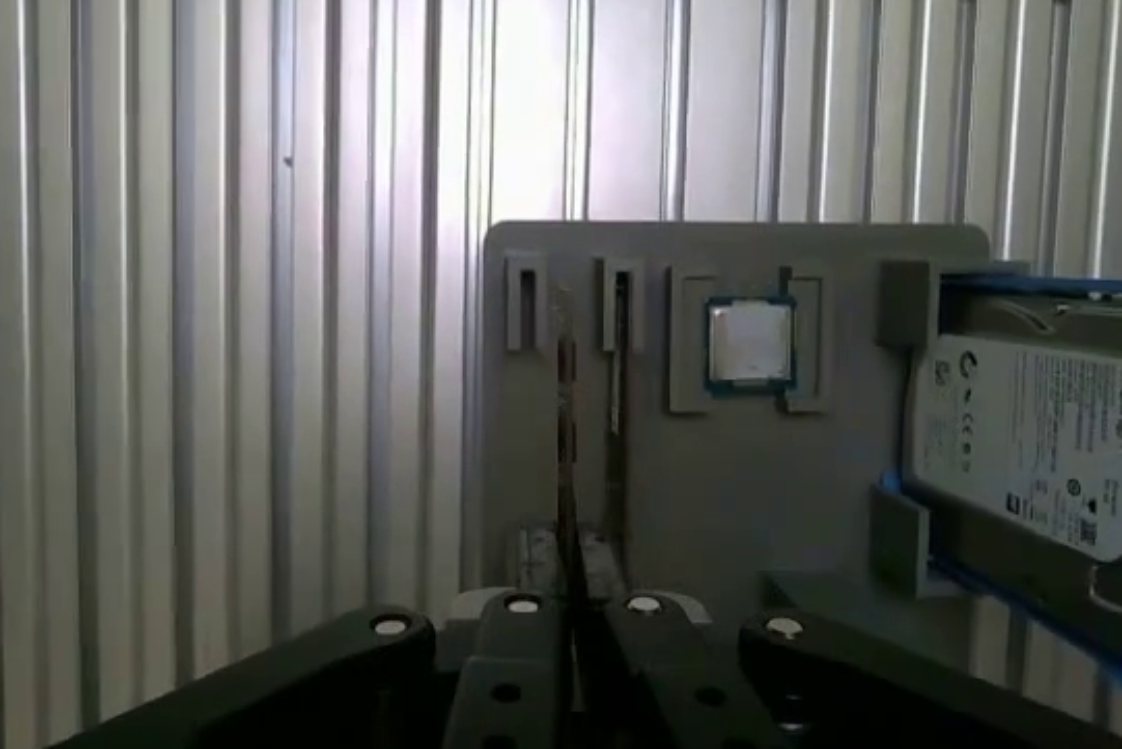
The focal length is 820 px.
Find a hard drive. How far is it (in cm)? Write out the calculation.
Location: (1035, 463)
Opposite edges: (1035, 279), (1035, 613)
Size in pixels = 613 − 279 = 334 px
Physical size ≈ 10.4 cm
Distance = focal length × physical size / size in pixels = 820 × 10.4 / 334 = 25.5 cm
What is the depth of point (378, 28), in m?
0.322
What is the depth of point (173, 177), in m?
0.324
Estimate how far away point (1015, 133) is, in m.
0.331
